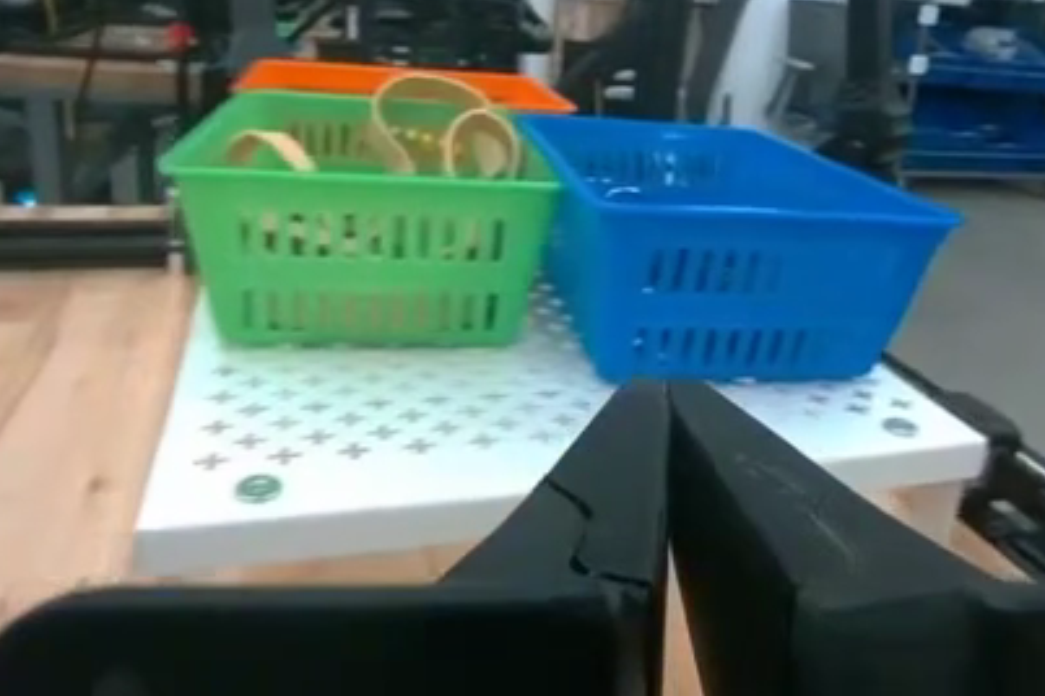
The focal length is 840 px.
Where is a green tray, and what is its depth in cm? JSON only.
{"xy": [362, 255], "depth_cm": 24.1}
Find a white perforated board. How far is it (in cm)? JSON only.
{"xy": [339, 450], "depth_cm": 20.4}
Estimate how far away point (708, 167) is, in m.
0.370
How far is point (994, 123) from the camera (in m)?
4.868
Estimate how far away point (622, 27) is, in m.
0.764
